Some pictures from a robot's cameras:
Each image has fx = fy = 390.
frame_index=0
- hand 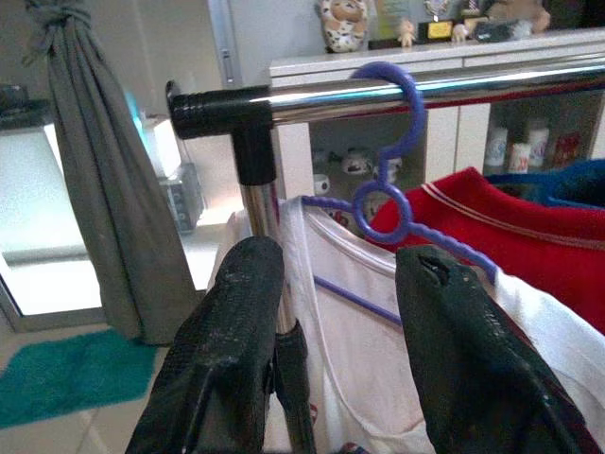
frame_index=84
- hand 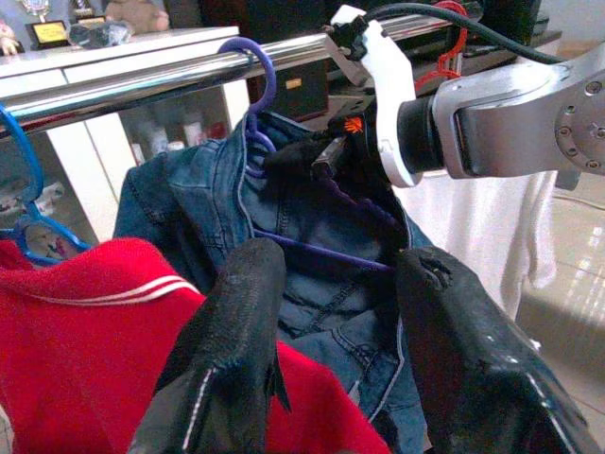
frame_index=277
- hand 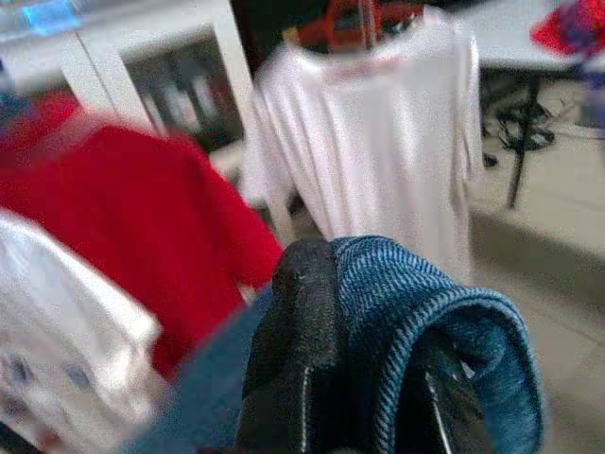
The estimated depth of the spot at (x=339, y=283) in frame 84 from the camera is 30.2 centimeters.
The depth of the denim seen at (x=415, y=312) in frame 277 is 5.9 centimeters.
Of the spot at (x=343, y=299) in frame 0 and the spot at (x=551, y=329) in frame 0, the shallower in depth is the spot at (x=551, y=329) in frame 0.
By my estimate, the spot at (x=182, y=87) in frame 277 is 101.6 centimeters from the camera.
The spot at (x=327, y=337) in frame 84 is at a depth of 26.9 centimeters.
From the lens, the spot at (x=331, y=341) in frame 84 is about 26.7 centimeters away.
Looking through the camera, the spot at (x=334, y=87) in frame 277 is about 62.2 centimeters away.
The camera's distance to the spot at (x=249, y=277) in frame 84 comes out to 7.6 centimeters.
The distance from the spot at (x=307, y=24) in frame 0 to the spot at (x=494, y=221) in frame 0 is 90.2 centimeters.
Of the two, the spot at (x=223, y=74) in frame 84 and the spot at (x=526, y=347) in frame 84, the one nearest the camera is the spot at (x=526, y=347) in frame 84.
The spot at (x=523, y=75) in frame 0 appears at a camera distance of 19.1 centimeters.
